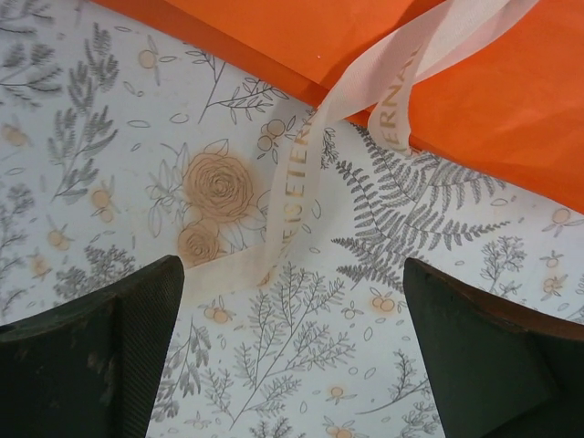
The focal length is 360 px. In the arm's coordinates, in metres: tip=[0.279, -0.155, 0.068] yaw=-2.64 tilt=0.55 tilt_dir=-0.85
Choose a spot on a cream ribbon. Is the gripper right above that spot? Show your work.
Cream ribbon: pixel (457, 27)
Spot straight below the gripper: (306, 217)
Gap right in the picture ~ 0.062 m
Gap up in the picture ~ 0.093 m
Picture right, in the arm's axes = (cos(yaw), sin(yaw)) = (cos(-2.64), sin(-2.64)) = (-0.877, -0.481)
Picture up, in the arm's axes = (-sin(yaw), cos(yaw)) = (0.481, -0.877)
Move = gap right * picture right + gap up * picture up = 0.062 * (-0.877, -0.481) + 0.093 * (0.481, -0.877) = (-0.010, -0.111) m
Goal = tip + move = (0.279, -0.155) + (-0.010, -0.111) = (0.269, -0.266) m
Distance to move = sqrt((-0.010)**2 + (-0.111)**2) = 0.111 m
Lined up (within 0.02 m)? 0.111 >= 0.02, so no
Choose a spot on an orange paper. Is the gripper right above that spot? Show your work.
Orange paper: pixel (502, 113)
Spot straight below the gripper: (306, 217)
Gap right in the picture ~ 0.086 m
Gap up in the picture ~ 0.060 m
Picture right, in the arm's axes = (cos(yaw), sin(yaw)) = (cos(-2.64), sin(-2.64)) = (-0.877, -0.481)
Picture up, in the arm's axes = (-sin(yaw), cos(yaw)) = (0.481, -0.877)
Move = gap right * picture right + gap up * picture up = 0.086 * (-0.877, -0.481) + 0.060 * (0.481, -0.877) = (-0.047, -0.094) m
Goal = tip + move = (0.279, -0.155) + (-0.047, -0.094) = (0.232, -0.249) m
Distance to move = sqrt((-0.047)**2 + (-0.094)**2) = 0.105 m
Lined up (within 0.02 m)? 0.105 >= 0.02, so no
